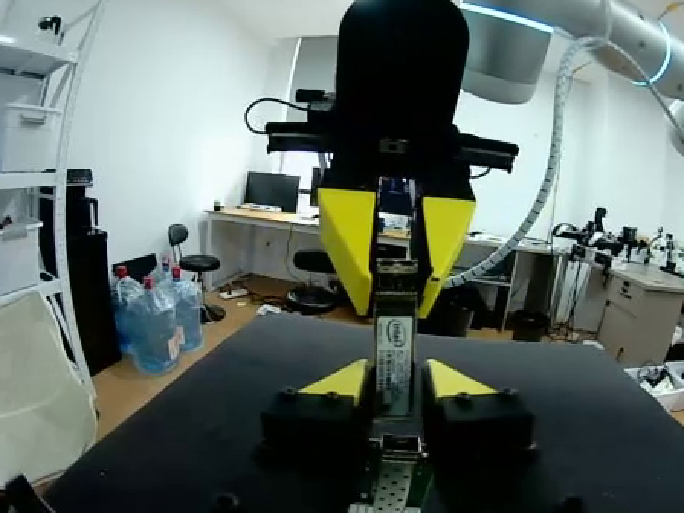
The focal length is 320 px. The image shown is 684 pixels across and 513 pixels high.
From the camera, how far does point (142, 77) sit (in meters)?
1.62

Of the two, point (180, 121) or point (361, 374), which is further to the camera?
point (180, 121)

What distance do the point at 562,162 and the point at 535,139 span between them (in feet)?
1.13

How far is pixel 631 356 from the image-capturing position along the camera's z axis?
1212mm

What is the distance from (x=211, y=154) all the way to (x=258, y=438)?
2.74m

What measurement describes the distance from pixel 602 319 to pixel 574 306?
46.4 centimetres

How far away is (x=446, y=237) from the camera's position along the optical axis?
134mm

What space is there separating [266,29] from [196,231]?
2.14m

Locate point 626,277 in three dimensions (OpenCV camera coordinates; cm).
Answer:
(162.7, 14.6, 131.7)

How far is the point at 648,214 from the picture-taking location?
2.04m

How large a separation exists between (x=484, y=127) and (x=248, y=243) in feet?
8.62

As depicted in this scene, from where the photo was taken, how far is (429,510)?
20.1 cm

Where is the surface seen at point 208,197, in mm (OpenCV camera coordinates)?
(-1208, -502, 2669)

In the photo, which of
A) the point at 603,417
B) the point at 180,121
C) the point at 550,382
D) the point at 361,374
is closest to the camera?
the point at 361,374

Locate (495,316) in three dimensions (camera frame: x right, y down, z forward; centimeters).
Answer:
(127.3, 52.5, 245.3)

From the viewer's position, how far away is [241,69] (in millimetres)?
2608

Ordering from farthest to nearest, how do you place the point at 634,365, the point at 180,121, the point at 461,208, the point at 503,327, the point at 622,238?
the point at 503,327 > the point at 180,121 > the point at 622,238 > the point at 634,365 > the point at 461,208

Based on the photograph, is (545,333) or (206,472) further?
(545,333)

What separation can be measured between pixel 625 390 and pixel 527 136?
9.204 ft

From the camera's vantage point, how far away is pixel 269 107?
3.08 meters

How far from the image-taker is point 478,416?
0.228 ft

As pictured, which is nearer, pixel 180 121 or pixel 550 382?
pixel 550 382

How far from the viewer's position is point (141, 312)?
1.43m
